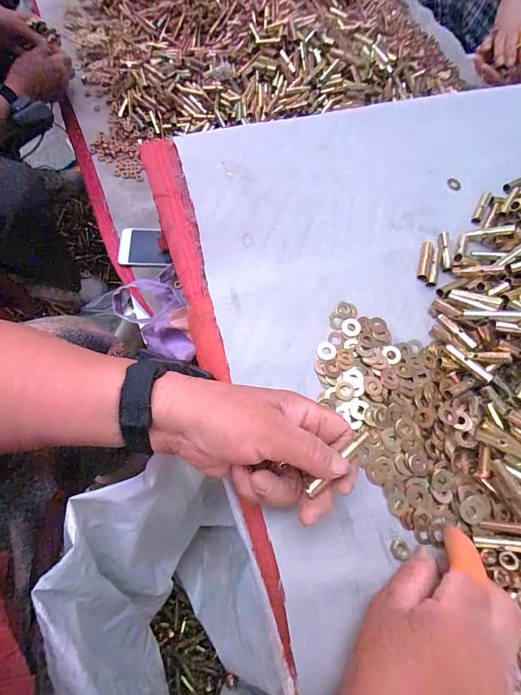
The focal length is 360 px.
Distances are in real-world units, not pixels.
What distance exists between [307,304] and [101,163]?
1.693 ft

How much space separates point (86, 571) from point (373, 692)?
9.69 inches

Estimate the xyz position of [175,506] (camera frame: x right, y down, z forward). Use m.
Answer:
(-0.106, 0.194, 0.444)

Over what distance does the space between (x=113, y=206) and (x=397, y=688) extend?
64.9 centimetres

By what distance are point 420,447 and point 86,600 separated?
337 millimetres

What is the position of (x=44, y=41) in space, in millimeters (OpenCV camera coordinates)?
(-395, -560, 620)

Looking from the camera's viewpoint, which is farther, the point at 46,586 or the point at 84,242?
the point at 84,242

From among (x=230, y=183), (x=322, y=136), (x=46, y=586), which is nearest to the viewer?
(x=46, y=586)

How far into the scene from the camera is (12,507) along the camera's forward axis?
315mm

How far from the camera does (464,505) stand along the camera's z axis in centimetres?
29.9

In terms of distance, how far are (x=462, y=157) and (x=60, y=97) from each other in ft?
2.271

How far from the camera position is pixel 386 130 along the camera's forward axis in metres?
0.443

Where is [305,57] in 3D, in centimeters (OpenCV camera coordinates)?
(8.0, -52.3, 64.2)

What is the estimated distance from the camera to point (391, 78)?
2.263ft

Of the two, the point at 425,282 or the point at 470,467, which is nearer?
the point at 470,467

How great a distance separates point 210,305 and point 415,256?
0.219m

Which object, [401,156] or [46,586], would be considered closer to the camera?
[46,586]

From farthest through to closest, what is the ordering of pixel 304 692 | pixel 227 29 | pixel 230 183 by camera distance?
pixel 227 29
pixel 230 183
pixel 304 692

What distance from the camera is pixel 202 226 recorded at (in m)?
0.346

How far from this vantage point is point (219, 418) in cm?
22.9

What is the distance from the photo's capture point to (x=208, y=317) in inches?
12.80

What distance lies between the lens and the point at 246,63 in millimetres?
665

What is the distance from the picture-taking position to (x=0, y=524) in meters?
0.312
